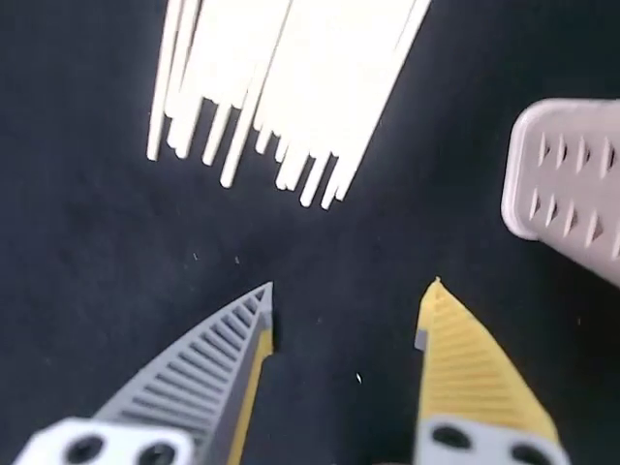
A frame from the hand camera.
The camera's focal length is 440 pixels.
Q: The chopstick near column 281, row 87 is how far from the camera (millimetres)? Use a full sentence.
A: From the lens, the chopstick near column 281, row 87 is about 227 millimetres away.
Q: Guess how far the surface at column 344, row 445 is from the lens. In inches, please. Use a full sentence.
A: The distance between the lens and the surface at column 344, row 445 is 11.0 inches.
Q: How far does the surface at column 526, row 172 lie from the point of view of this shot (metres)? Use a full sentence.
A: Measured from the camera, the surface at column 526, row 172 is 0.219 metres away.
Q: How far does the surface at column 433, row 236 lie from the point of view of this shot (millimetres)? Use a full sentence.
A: The camera sees the surface at column 433, row 236 at a depth of 244 millimetres.
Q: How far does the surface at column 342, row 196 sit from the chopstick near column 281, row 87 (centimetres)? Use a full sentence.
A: A straight line from the chopstick near column 281, row 87 to the surface at column 342, row 196 would be 6.5 centimetres long.
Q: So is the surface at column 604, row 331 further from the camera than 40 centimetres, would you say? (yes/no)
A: No.
